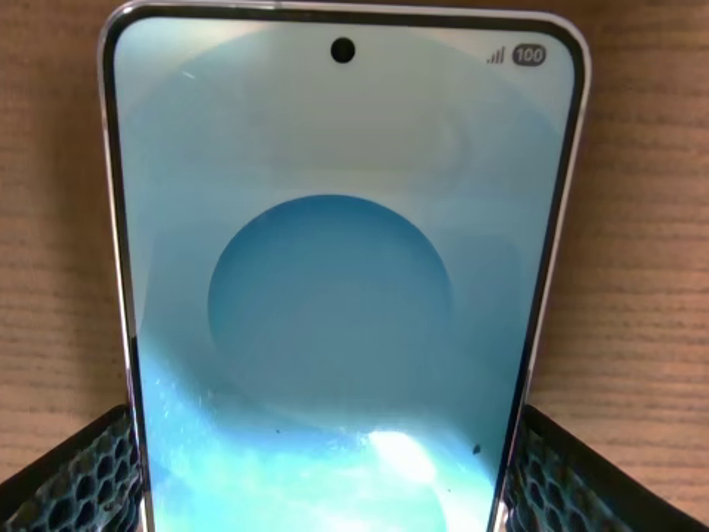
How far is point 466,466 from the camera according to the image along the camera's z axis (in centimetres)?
8.8

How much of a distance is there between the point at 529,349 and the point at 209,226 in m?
0.056

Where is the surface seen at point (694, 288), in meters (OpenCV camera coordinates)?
(0.061, 0.004, 0.091)

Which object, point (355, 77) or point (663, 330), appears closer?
point (355, 77)

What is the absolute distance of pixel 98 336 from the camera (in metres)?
0.085

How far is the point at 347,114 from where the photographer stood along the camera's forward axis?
0.068 meters

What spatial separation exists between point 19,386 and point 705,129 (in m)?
0.129

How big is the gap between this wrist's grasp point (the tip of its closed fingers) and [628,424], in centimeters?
6.3

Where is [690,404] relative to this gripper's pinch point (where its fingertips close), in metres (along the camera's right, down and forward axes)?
(0.074, -0.007, 0.004)

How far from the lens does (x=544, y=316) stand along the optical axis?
0.090 m

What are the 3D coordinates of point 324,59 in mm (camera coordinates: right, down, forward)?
(-4, -28, 65)

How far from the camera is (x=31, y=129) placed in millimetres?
73

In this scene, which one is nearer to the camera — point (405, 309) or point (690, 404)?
point (405, 309)

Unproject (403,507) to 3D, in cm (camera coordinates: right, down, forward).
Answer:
(0.9, 4.5, 9.1)

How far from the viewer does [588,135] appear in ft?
0.264

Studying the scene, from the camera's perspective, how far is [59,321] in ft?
0.274

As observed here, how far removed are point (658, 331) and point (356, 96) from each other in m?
0.071

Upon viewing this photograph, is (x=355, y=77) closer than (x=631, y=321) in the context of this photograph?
Yes

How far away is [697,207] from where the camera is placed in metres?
0.086

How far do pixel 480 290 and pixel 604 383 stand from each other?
3.9 cm

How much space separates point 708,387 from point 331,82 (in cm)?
9.2

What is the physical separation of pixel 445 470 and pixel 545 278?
0.127 feet

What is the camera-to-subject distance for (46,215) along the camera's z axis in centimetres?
7.7

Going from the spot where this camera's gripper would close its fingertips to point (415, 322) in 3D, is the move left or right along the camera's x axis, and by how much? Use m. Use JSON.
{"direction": "right", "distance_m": 0.018}
